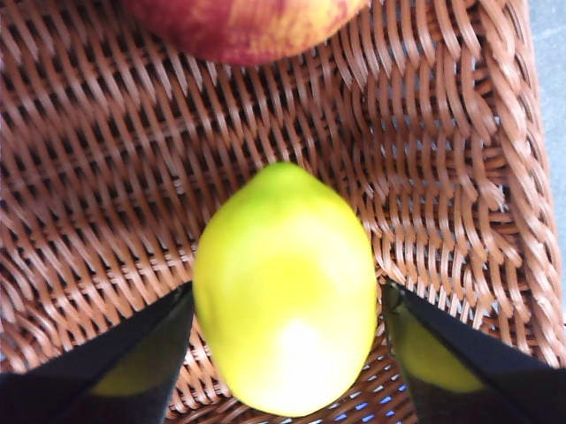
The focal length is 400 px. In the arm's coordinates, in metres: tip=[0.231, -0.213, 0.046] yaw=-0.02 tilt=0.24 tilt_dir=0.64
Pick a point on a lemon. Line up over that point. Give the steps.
Lemon: at (285, 292)
Where the gripper would land: (289, 293)
Error right in the picture ~ -0.005 m
Error up in the picture ~ 0.012 m
Picture right, in the arm's axes = (cos(yaw), sin(yaw)) = (cos(-0.02), sin(-0.02)) = (1.000, -0.020)
Picture up, in the arm's axes = (-sin(yaw), cos(yaw)) = (0.020, 1.000)
Move = error right * picture right + error up * picture up = -0.005 * (1.000, -0.020) + 0.012 * (0.020, 1.000) = (-0.005, 0.012) m
New position = tip + move = (0.231, -0.213) + (-0.005, 0.012) = (0.226, -0.201) m
Distance to move = sqrt((-0.005)**2 + 0.012**2) = 0.013 m
Lined up already (within 0.02 m)? 0.013 < 0.02, so yes
